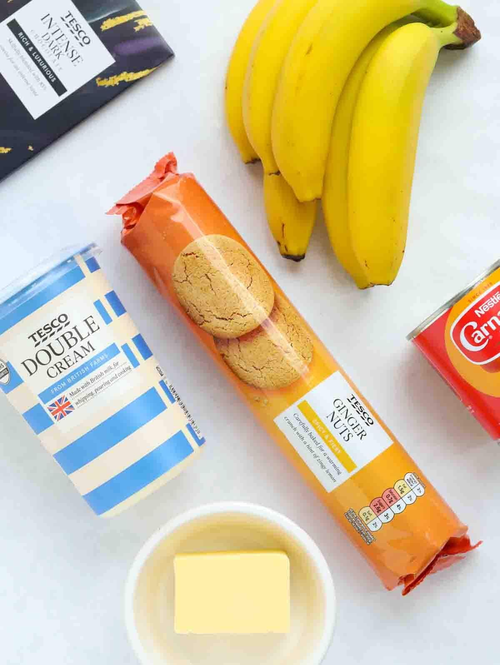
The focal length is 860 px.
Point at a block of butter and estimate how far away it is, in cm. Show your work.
Position in the image: (232, 592)
Edge pixels: (175, 594), (288, 590)
Apparent size = sqrt((288 - 175)^2 + (594 - 590)^2) = 113 px
Actual size ≈ 5.8 cm
Distance from the camera = focal length * actual size / apparent size = 860 * 5.8 / 113 = 44.1 cm
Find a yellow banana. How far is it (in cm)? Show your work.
Position in the image: (389, 145)
Edge pixels: (367, 278), (411, 23)
Apparent size = sqrt((411 - 367)^2 + (278 - 23)^2) = 259 px
Actual size ≈ 13.0 cm
Distance from the camera = focal length * actual size / apparent size = 860 * 13.0 / 259 = 43.2 cm
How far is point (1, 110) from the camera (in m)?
0.481
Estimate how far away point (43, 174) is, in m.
0.492
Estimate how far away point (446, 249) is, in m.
0.500
